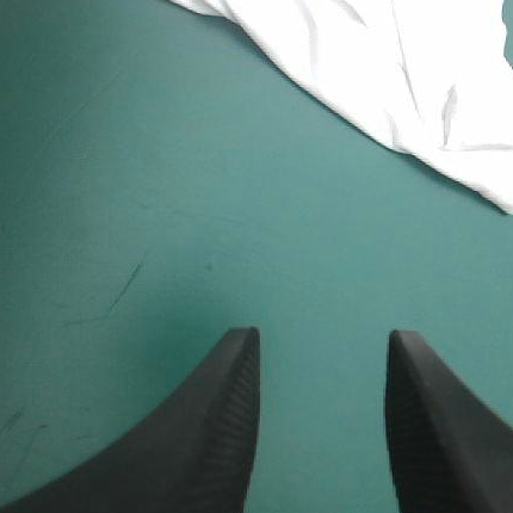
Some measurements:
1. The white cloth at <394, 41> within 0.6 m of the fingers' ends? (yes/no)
yes
